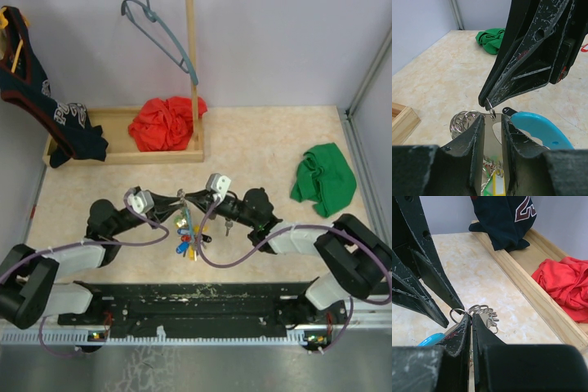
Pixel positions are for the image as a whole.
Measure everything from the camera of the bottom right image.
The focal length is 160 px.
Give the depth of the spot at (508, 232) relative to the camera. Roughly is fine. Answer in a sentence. The estimated depth of the spot at (508, 232) from the camera is 0.50 metres.
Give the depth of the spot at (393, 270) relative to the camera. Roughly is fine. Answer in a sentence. The estimated depth of the spot at (393, 270) from the camera is 0.12 metres.
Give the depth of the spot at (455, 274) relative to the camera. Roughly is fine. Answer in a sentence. The estimated depth of the spot at (455, 274) from the camera is 0.46 metres.
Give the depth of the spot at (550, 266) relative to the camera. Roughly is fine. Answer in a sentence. The estimated depth of the spot at (550, 266) from the camera is 0.45 metres.
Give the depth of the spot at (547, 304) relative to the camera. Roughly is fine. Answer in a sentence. The estimated depth of the spot at (547, 304) from the camera is 0.39 metres.
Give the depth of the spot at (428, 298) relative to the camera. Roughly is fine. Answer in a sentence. The estimated depth of the spot at (428, 298) from the camera is 0.14 metres.
